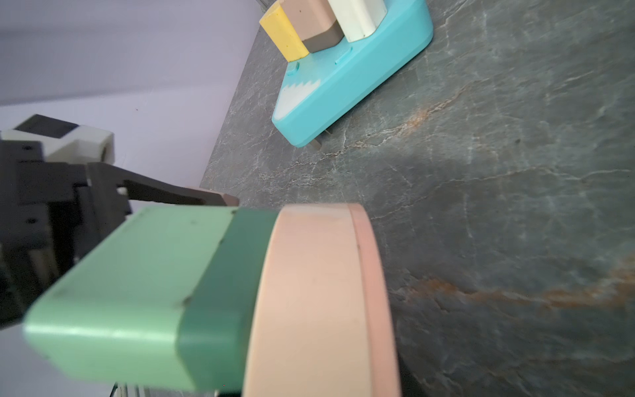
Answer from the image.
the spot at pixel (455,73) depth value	140 mm
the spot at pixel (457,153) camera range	124 mm
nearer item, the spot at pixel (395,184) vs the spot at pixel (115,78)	the spot at pixel (395,184)
